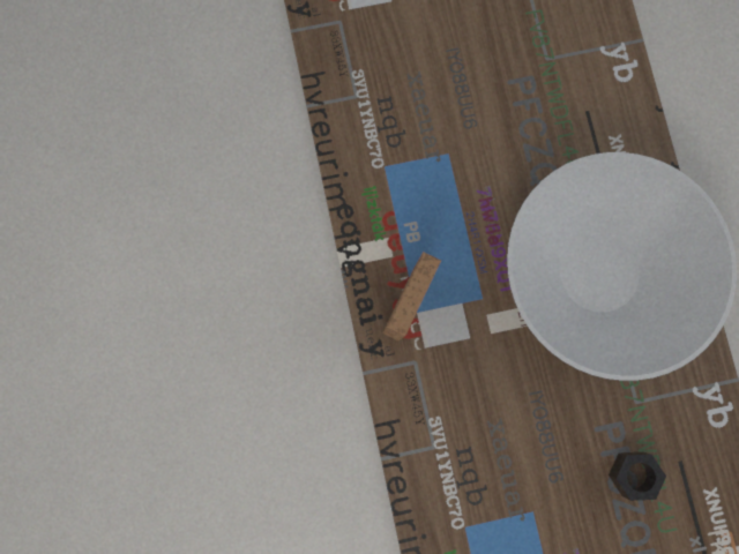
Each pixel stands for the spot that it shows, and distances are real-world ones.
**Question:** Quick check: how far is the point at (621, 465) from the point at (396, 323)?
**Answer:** about 6.4 inches

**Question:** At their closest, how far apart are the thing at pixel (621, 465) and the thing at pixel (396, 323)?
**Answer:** about 5.8 inches

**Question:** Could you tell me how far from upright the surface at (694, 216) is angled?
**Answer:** about 45 degrees

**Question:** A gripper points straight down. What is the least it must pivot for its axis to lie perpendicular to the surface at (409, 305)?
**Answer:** about 0 degrees

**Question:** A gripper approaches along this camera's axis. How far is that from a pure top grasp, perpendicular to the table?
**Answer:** about 8 degrees

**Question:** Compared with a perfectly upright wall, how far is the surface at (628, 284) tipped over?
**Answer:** about 90 degrees

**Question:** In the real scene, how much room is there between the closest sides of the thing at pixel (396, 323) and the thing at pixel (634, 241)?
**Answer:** about 1.6 inches

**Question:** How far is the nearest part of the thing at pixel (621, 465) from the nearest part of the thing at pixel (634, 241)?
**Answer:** about 2.0 inches

